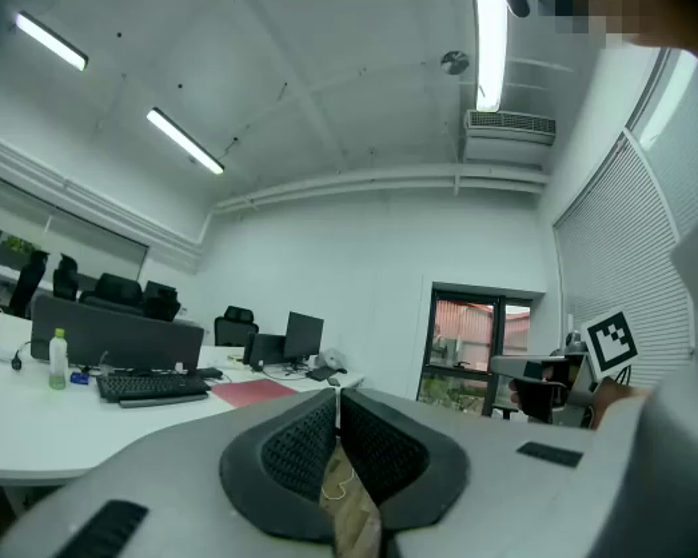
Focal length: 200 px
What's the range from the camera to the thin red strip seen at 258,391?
The depth is 2.9 feet.
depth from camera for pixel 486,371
Maybe 5.8 feet.
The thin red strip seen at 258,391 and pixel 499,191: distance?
I'd say 9.8 feet.
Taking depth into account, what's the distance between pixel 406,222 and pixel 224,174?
~10.1 feet
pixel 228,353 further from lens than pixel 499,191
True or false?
False
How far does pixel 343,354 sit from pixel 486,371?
Estimated: 5.1 feet.
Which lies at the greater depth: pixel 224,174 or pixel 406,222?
Pixel 224,174 is deeper.
